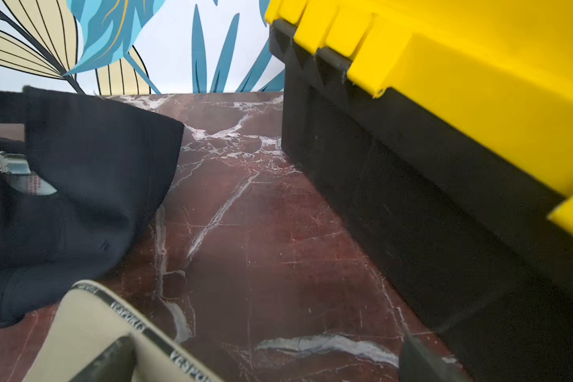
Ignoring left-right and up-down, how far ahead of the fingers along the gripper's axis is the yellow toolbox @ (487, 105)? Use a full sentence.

Along where the gripper points, the separation between its tips and the yellow toolbox @ (487, 105) is 4.1 centimetres.

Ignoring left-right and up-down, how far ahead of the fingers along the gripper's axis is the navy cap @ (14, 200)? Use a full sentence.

Along where the gripper points, the separation between its tips and the navy cap @ (14, 200) is 12.0 centimetres.

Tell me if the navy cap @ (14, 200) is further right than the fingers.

No

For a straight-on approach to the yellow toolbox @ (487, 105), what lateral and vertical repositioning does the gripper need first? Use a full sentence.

The in-plane displacement between the gripper axis and the yellow toolbox @ (487, 105) amounts to 8.2 centimetres to the right and 7.1 centimetres up.

